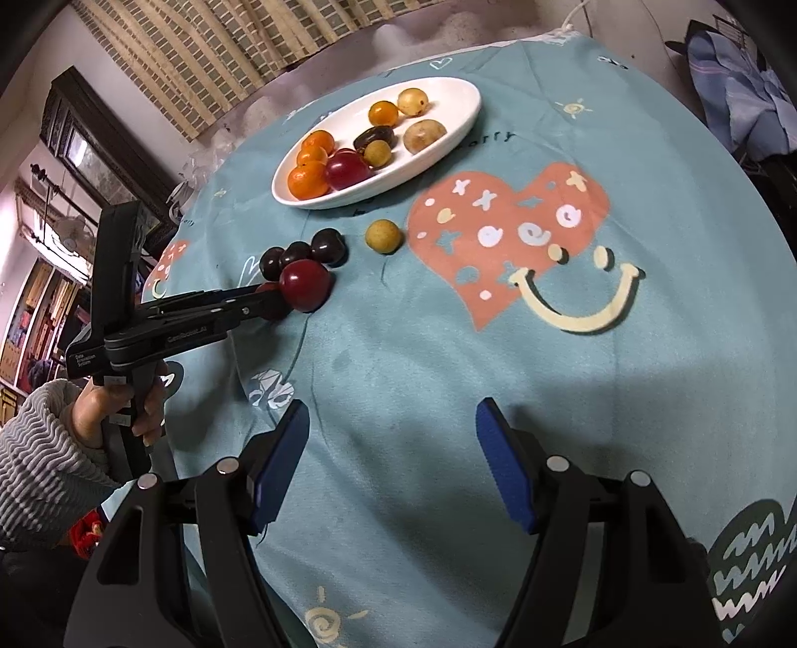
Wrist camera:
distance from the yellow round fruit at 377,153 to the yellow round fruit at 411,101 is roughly 10.4 cm
